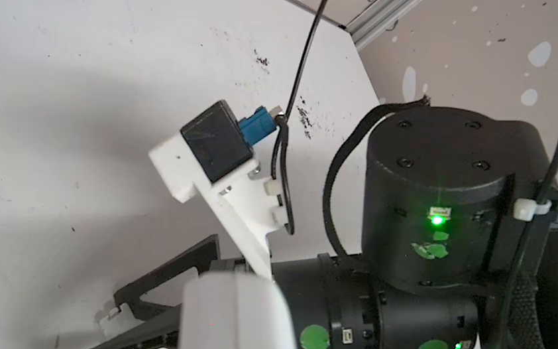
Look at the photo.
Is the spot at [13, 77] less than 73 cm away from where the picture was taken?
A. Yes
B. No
A
